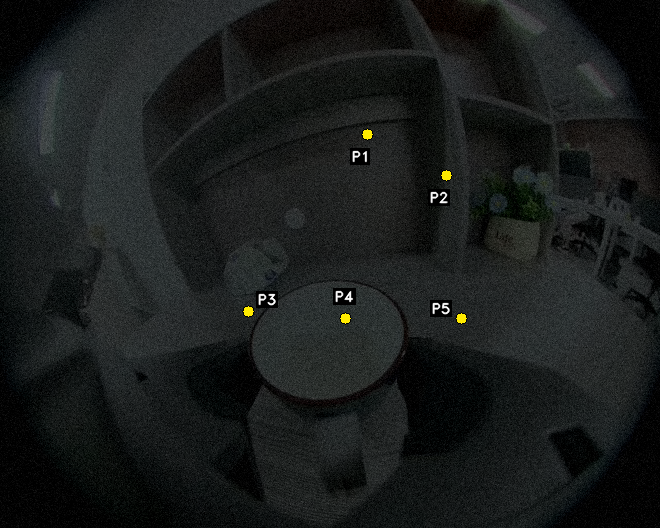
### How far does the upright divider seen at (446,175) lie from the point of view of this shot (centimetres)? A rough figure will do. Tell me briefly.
20 cm or so.

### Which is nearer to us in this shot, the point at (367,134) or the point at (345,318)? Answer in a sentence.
I'd say the point at (345,318).

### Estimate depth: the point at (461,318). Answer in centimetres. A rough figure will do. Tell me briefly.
Approximately 15 cm.

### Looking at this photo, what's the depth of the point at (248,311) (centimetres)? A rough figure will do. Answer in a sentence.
The point at (248,311) sits about 25 cm away.

